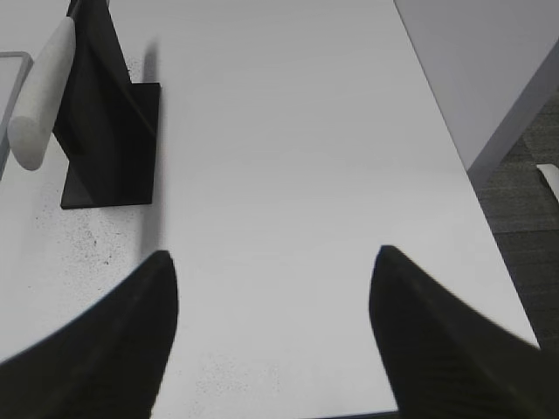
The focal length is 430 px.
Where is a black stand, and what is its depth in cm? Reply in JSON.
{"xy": [106, 127], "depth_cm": 36.8}
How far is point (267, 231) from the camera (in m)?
0.378
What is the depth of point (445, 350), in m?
0.079
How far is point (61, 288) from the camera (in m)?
0.343
